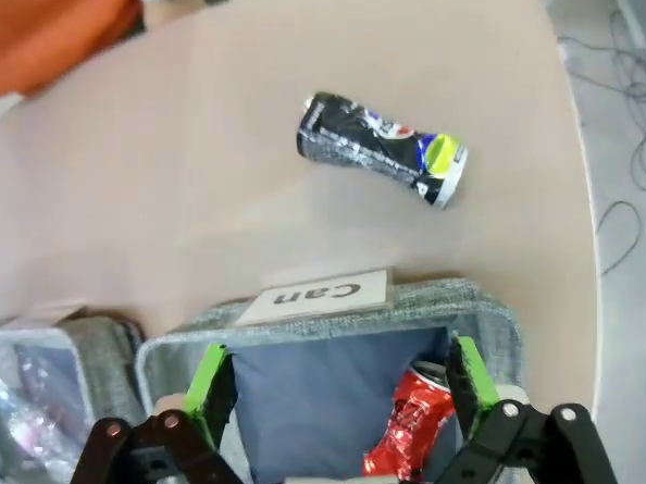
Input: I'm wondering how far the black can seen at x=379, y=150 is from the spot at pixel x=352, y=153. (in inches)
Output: 0.8 inches
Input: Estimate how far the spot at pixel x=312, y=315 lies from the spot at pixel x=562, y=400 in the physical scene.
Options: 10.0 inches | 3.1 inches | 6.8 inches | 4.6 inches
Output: 10.0 inches
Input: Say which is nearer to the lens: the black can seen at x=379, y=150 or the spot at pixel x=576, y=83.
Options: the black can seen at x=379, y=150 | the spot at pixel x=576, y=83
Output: the black can seen at x=379, y=150
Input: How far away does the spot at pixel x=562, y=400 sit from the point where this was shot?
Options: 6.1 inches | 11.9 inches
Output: 11.9 inches
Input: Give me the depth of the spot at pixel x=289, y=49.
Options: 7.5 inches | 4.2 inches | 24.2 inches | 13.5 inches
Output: 13.5 inches
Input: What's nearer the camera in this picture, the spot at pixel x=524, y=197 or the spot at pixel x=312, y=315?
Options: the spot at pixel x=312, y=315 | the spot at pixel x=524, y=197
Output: the spot at pixel x=312, y=315
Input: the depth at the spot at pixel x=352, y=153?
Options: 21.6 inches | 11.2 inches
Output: 11.2 inches
